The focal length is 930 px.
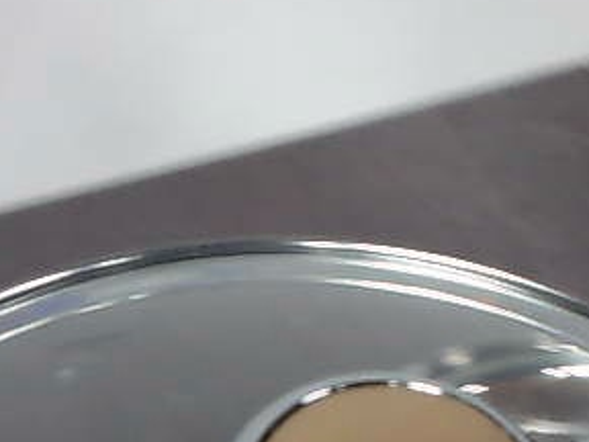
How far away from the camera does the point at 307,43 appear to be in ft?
2.576

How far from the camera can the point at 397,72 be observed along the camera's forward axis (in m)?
0.821

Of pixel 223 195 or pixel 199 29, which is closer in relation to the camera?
pixel 199 29

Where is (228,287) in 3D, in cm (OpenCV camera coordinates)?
(-1.4, 1.4, 19.8)

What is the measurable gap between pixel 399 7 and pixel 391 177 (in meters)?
0.141

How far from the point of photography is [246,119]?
31.61 inches

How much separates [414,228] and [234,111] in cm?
18.4

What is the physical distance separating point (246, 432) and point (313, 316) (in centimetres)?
7.9

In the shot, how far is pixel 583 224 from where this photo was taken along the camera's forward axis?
0.709 meters

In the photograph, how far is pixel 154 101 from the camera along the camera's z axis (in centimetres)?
77.4

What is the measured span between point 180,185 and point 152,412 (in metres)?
0.667

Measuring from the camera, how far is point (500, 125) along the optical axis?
2.799 ft

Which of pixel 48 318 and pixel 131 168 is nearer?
pixel 48 318

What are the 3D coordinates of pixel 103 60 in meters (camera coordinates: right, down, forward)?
(-0.145, -0.122, 0.746)

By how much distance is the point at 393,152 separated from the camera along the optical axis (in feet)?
2.753

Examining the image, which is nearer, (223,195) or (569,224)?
(569,224)

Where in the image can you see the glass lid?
[29,422]

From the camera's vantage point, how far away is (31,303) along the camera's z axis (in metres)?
0.197
